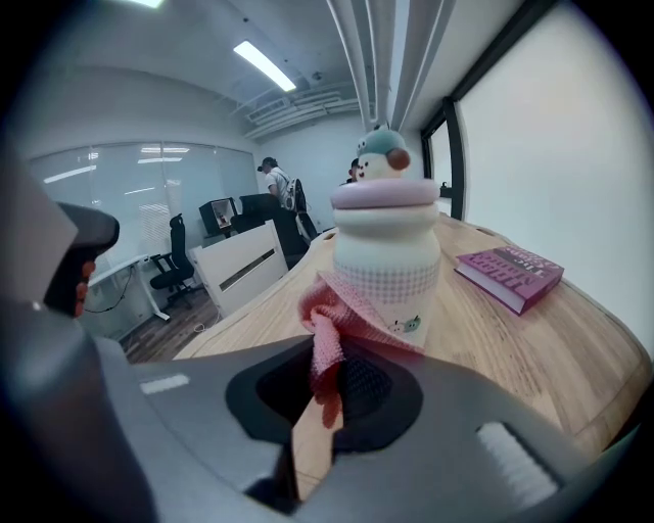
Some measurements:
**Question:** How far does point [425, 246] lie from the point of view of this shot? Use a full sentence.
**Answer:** As far as I can tell, point [425, 246] is 74 mm from the camera.

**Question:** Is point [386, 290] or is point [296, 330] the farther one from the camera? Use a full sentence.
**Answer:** Of point [386, 290] and point [296, 330], the more distant from the viewpoint is point [296, 330].

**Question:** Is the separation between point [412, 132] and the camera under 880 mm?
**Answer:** No

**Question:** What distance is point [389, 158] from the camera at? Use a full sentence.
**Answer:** Point [389, 158] sits 69 mm from the camera.

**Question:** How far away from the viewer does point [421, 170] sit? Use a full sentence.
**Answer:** The camera's distance to point [421, 170] comes out to 1762 mm.

